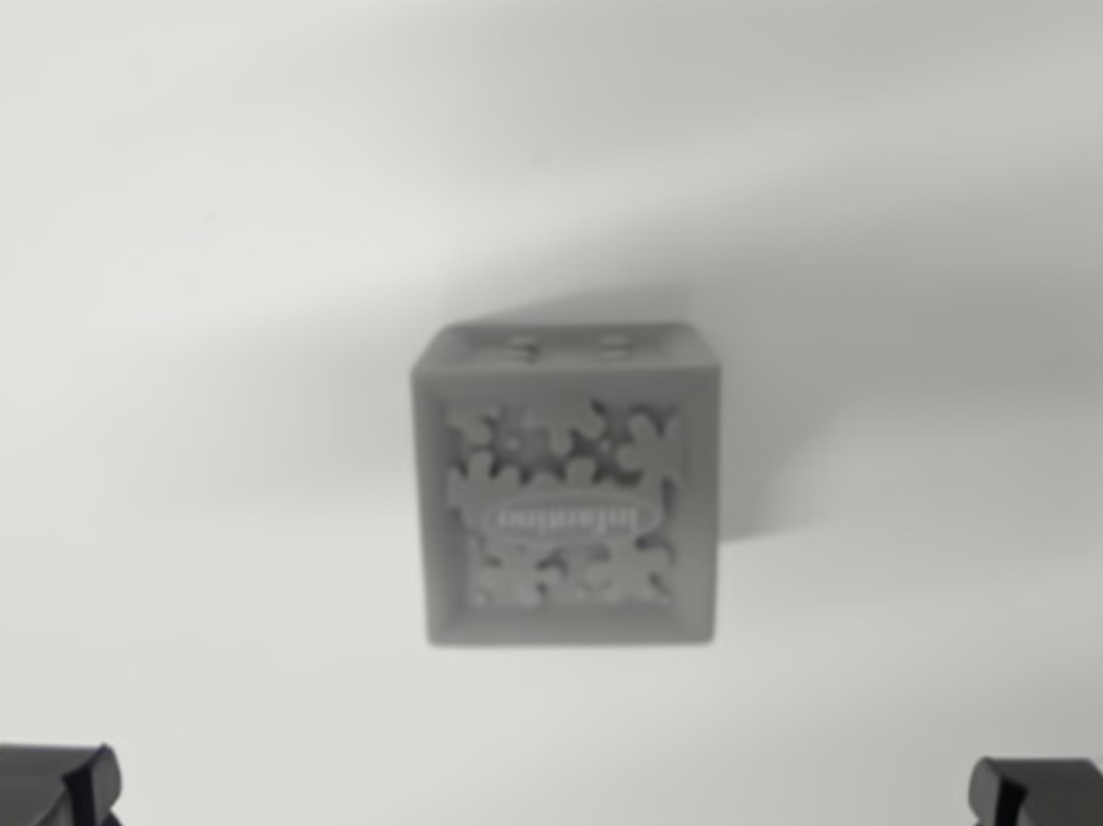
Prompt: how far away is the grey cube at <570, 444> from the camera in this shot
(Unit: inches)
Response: 7.5in

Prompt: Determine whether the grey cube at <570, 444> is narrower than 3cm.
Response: no

